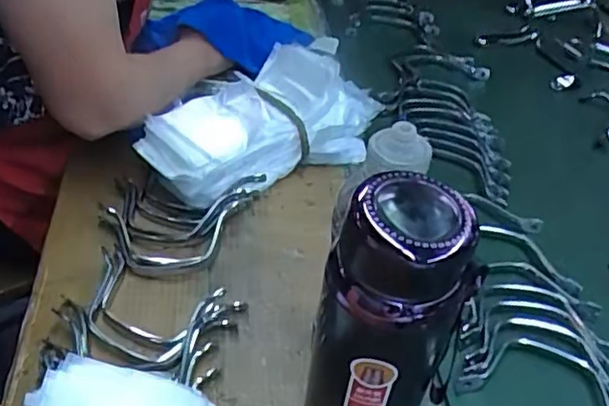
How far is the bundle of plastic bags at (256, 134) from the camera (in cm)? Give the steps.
Opposite edges: (169, 190), (356, 84)
Physical size ≈ 24.1 cm
Size in the image = √((356 − 169)² + (190 − 84)²) = 215 px
Focal length ≈ 620 px
Depth = focal length × physical size ÷ size in the image = 620 × 24.1 ÷ 215 = 69.5 cm
